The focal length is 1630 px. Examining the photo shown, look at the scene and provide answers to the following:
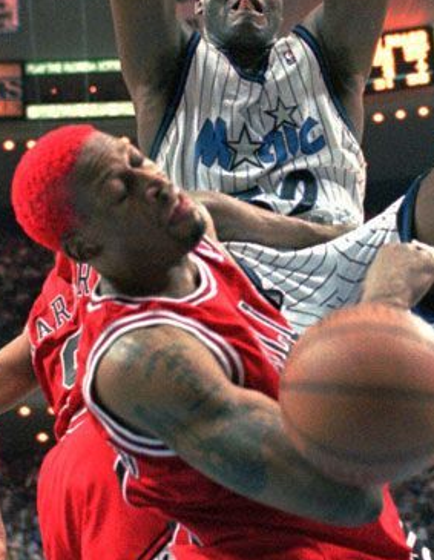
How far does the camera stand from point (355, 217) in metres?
4.56

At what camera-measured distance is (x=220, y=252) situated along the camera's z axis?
3.69m

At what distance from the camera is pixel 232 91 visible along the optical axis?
467 cm

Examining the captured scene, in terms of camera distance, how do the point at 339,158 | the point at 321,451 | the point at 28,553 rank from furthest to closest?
the point at 28,553 → the point at 339,158 → the point at 321,451

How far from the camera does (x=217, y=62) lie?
471cm

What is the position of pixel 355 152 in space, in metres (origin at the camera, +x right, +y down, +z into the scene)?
(0.40, -0.37, 4.71)

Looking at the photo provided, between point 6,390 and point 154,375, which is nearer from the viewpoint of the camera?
point 154,375

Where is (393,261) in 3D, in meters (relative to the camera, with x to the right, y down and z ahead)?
(0.35, -0.04, 3.25)

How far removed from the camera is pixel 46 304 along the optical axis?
16.1ft

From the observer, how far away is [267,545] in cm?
335

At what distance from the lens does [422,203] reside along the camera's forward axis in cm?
409

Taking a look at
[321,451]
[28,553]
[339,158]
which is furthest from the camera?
[28,553]

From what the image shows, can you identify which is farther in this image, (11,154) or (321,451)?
(11,154)

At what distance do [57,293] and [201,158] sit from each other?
2.05 ft

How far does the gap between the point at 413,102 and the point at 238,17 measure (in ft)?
73.6

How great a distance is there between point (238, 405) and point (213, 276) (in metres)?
0.50

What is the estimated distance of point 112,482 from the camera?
4.45 meters

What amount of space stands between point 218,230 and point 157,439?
1.11 metres

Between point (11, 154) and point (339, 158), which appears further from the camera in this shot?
point (11, 154)

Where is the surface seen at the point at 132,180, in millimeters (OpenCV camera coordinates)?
(-170, -202, 3297)

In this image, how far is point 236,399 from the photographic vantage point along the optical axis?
3.09 m

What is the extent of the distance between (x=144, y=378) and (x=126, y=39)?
5.94 ft

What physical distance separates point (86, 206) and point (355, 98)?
5.62 feet
